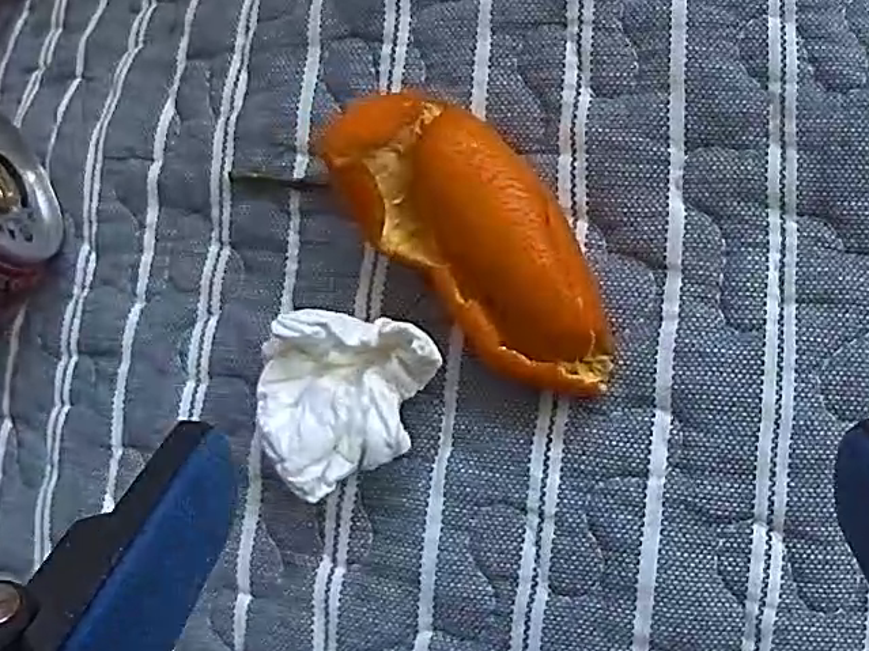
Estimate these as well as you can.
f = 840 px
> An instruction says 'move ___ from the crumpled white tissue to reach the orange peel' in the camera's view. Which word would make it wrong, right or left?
left
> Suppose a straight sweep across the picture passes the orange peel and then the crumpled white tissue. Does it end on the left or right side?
left
